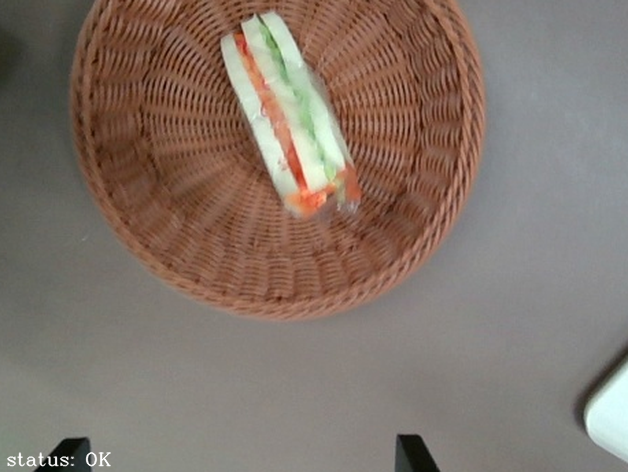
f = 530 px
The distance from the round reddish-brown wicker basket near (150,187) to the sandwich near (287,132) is 135 mm.
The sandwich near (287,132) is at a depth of 351 mm.
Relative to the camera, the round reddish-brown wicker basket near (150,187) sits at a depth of 420 mm.
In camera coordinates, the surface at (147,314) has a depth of 488 mm.
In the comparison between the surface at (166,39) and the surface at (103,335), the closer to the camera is the surface at (166,39).
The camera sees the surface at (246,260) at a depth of 436 mm.
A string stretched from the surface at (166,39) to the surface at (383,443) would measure 410 mm.
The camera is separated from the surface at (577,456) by 512 mm.
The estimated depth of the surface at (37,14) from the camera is 420 mm.
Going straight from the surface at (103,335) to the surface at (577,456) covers 468 mm.
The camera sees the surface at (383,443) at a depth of 516 mm.
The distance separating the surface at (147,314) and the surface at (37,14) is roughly 265 mm.
